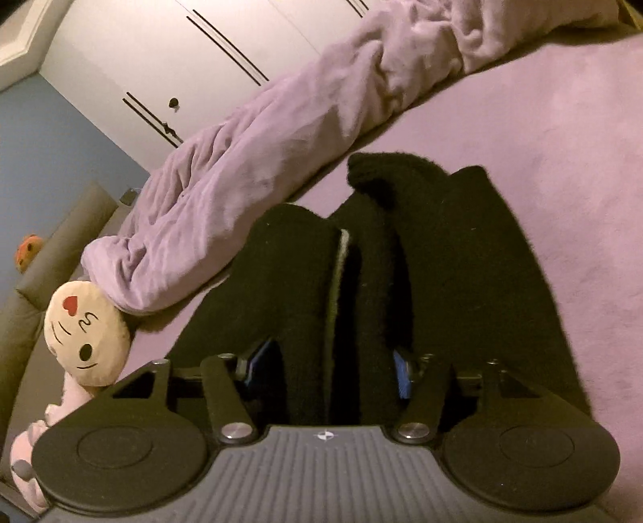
Query: How far away does point (148,118) sit from the point where this was shot?
(A) 249.7cm
(B) 172.7cm
Result: B
Query: point (152,312) further from lens than the purple bed sheet @ (563,141)
(A) No
(B) Yes
Result: B
Query: What's the camera depth reading for point (160,140)?
(A) 313.3cm
(B) 187.6cm
(C) 523.3cm
Result: B
Query: What's the camera's distance to point (338,159)?
(A) 56.9cm
(B) 39.8cm
(C) 81.2cm
Result: B
Query: Of point (75,369) and point (517,66), which is a longer way from the camera?
(A) point (517,66)
(B) point (75,369)
Result: B
